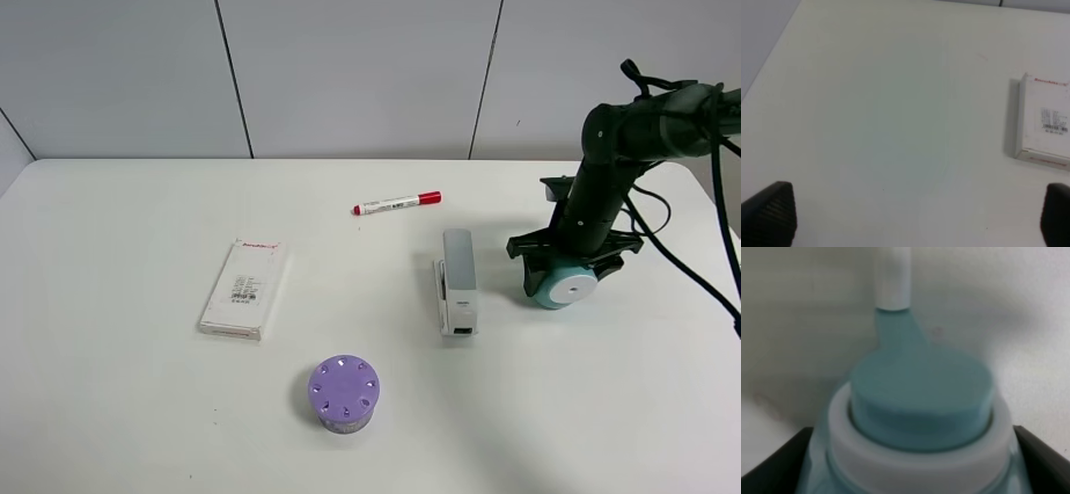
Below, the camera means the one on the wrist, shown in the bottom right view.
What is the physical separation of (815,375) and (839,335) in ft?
0.067

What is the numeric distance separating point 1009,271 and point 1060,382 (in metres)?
0.049

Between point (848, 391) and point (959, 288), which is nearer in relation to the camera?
point (959, 288)

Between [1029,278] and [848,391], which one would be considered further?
[848,391]

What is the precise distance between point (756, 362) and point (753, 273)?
3.5 cm

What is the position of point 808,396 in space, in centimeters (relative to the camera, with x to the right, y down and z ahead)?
(-4.0, 1.0, 12.9)

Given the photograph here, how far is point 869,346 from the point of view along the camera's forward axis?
11.7cm

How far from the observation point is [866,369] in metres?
0.122

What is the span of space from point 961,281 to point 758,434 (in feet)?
0.355

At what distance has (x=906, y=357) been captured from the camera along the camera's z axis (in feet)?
0.390

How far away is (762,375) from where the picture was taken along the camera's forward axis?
0.125 m

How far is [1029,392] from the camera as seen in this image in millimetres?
124

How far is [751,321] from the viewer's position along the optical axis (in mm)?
114

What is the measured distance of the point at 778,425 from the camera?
137 mm

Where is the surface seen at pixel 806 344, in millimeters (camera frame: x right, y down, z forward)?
(-37, -11, 118)

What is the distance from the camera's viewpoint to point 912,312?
0.362 feet

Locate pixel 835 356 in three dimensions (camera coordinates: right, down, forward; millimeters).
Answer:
(-26, -6, 120)

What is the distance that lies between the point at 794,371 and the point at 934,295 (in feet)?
0.203

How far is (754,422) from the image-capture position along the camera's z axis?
13.6cm

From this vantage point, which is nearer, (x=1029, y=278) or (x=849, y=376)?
(x=1029, y=278)

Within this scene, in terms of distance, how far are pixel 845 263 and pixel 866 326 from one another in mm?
23
